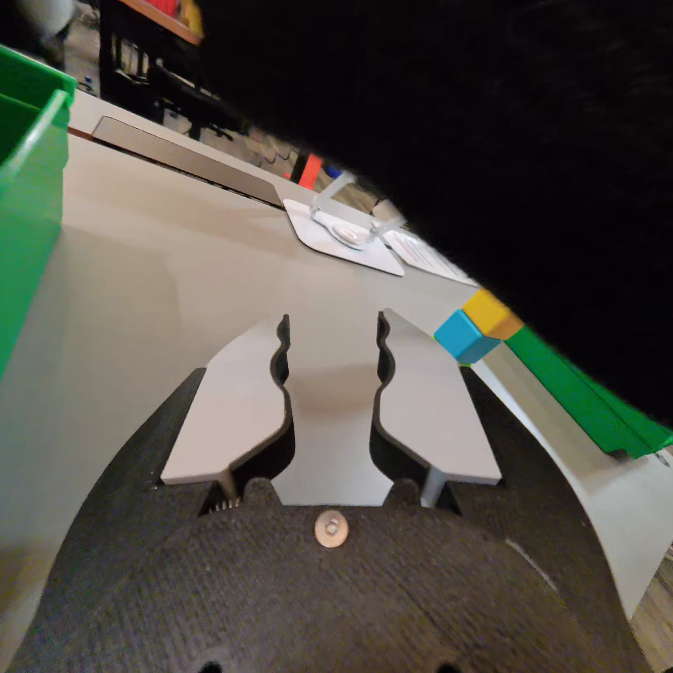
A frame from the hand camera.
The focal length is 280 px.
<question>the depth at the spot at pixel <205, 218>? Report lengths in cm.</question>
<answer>34.4 centimeters</answer>
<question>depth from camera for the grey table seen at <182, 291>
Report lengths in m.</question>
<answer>0.243 meters</answer>
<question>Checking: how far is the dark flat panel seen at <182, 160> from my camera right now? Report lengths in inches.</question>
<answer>16.8 inches</answer>
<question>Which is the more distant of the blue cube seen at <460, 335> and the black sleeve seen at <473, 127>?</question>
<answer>The blue cube</answer>
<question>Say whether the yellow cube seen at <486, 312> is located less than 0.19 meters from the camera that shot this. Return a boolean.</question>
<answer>False</answer>
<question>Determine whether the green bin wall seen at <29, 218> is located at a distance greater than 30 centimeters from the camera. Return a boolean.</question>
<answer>False</answer>
